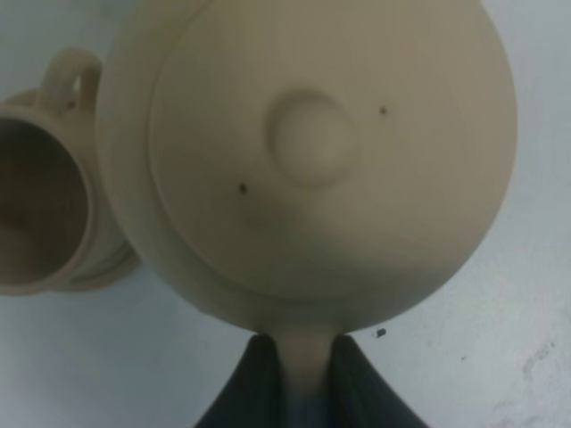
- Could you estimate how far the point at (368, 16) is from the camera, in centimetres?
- Maybe 10.0 cm.
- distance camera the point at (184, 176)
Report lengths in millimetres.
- Depth: 104 mm.
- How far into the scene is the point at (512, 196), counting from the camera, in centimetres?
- The camera is 18.6 cm from the point at (512, 196).
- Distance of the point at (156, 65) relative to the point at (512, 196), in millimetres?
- Around 133 mm, point to point.
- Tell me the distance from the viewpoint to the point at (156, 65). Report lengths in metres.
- 0.103 m.
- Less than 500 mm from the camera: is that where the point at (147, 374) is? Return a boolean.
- true
